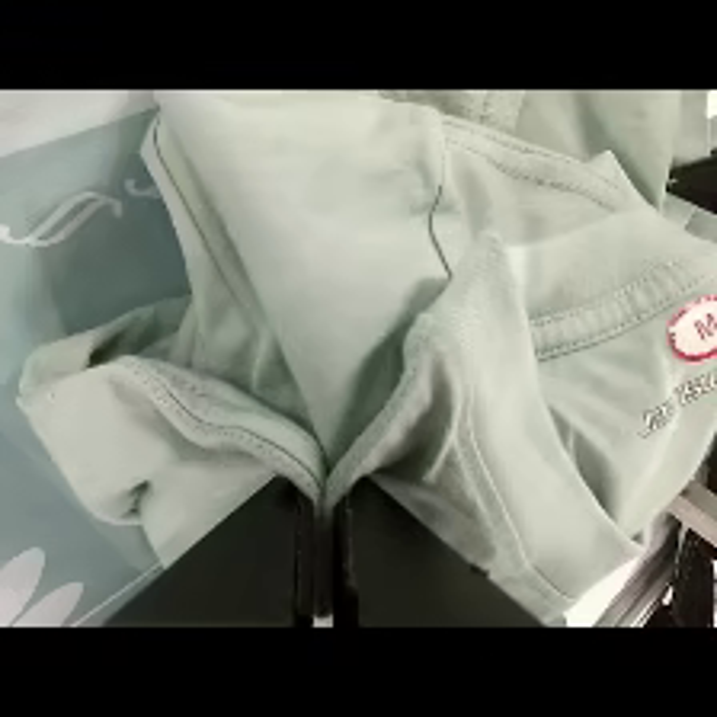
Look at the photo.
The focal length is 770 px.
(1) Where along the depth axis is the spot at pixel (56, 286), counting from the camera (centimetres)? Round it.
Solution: 20 centimetres
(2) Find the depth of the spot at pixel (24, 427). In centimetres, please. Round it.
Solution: 20 centimetres
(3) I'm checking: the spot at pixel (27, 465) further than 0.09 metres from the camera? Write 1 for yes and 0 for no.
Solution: 1
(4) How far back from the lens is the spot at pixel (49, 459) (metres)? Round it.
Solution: 0.21 metres
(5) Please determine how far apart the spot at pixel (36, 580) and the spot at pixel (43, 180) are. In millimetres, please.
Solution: 112 millimetres
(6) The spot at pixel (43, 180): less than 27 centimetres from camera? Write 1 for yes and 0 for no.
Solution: 1
